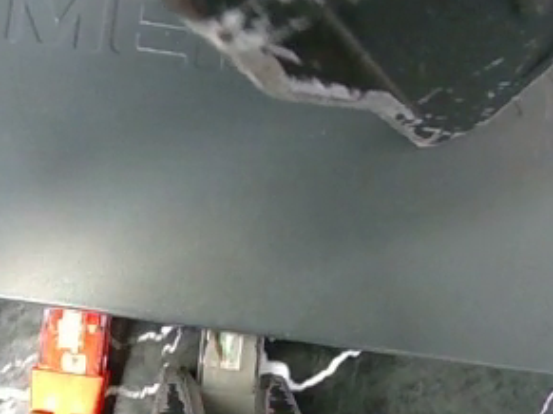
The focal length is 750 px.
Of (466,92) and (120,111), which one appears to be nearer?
(466,92)

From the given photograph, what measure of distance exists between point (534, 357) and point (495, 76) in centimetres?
5.5

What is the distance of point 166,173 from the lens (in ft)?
0.419

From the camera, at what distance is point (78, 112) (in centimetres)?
12.7

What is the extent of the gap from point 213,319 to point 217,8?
0.079 m

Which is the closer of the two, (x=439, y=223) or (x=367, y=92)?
(x=367, y=92)

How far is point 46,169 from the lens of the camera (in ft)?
0.413

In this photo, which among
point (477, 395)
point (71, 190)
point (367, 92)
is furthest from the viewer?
point (477, 395)

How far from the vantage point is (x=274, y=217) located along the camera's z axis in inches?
5.07

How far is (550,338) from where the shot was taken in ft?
0.427

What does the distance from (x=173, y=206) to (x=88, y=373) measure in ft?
0.127

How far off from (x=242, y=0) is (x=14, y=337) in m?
0.113

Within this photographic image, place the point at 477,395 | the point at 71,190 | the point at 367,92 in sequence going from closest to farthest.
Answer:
the point at 367,92 < the point at 71,190 < the point at 477,395

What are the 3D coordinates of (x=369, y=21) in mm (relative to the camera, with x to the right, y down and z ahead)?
(8, -16, 68)

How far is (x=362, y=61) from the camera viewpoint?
7.7 cm

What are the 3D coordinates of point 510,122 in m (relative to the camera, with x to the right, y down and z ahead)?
(0.040, -0.014, 0.133)

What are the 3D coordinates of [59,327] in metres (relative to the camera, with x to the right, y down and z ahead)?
(-0.041, 0.023, 0.139)

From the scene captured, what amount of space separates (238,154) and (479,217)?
0.043 meters

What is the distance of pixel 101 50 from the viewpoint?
0.423ft

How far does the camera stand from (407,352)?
12.8 centimetres

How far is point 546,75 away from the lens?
13.4cm

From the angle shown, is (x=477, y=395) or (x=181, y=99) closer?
(x=181, y=99)

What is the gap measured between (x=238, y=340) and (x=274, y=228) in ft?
0.075
